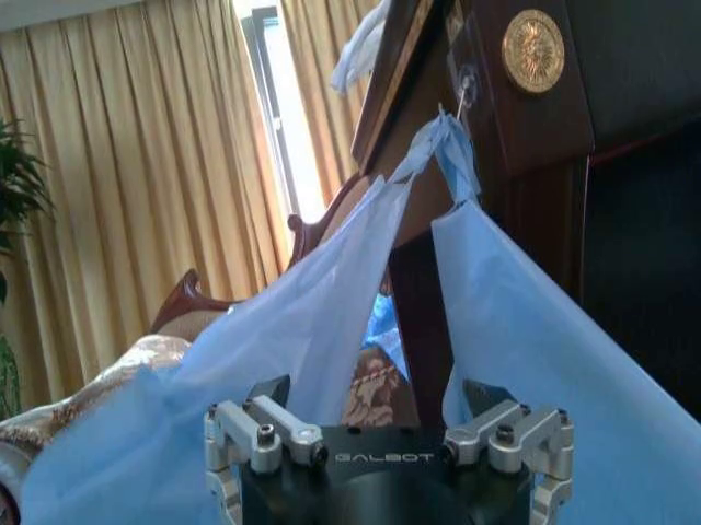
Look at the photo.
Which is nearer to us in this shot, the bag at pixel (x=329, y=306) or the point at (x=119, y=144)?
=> bag at pixel (x=329, y=306)
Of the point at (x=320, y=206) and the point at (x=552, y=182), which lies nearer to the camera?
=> point at (x=552, y=182)
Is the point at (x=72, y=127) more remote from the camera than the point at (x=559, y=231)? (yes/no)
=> Yes.
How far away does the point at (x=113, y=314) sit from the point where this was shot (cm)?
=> 234
